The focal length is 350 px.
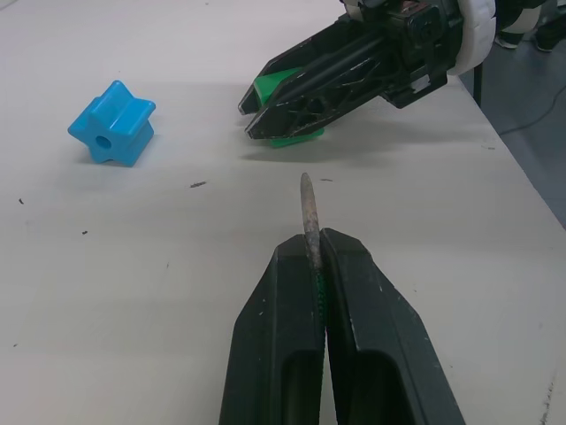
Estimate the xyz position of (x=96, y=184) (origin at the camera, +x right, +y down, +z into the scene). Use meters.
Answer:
(-0.088, -0.013, 0.163)

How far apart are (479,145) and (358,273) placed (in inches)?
6.27

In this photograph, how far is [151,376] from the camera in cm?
10.3

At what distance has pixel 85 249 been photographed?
0.450 feet

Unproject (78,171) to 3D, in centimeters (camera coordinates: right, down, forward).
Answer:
(-10.1, -2.1, 17.0)

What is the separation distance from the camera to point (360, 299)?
0.218 ft

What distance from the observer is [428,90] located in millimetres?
170

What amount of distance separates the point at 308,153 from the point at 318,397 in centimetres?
13.3

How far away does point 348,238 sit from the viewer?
0.087 m

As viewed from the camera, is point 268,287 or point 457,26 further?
point 457,26

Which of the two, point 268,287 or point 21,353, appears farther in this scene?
point 21,353

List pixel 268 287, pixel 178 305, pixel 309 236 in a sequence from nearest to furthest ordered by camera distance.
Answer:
pixel 268 287
pixel 309 236
pixel 178 305

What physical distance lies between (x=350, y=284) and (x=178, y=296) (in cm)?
7.5

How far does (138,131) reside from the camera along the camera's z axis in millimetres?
164

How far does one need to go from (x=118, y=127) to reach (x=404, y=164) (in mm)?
139

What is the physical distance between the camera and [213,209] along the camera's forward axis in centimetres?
15.3

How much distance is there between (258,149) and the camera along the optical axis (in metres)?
0.182

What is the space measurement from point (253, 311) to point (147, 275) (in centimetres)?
7.4

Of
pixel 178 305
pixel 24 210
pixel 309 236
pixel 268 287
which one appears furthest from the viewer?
pixel 24 210

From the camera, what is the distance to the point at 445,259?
0.444 feet

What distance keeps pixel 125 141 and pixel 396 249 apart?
0.424 ft

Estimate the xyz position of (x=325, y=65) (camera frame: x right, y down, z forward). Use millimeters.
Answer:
(18, -64, 150)
